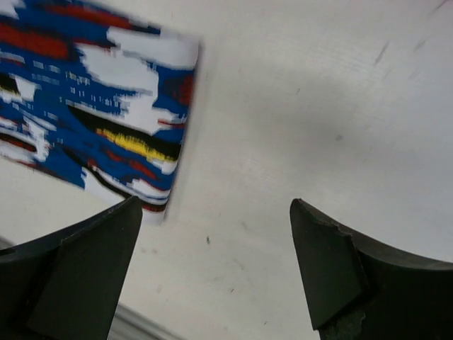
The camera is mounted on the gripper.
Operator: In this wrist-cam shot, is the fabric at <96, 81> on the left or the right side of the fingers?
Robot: I'd say left.
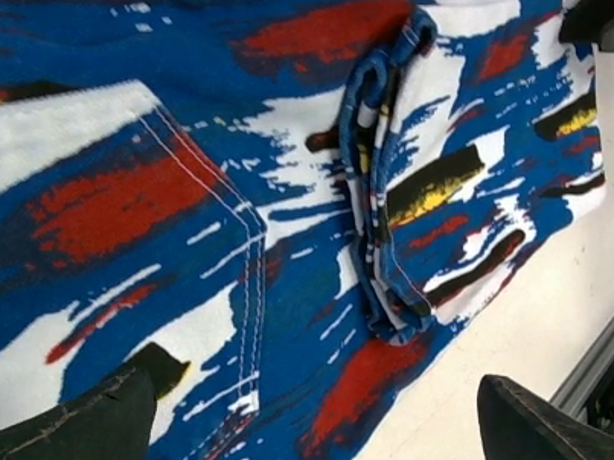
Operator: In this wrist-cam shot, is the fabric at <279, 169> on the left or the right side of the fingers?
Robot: I'd say left.
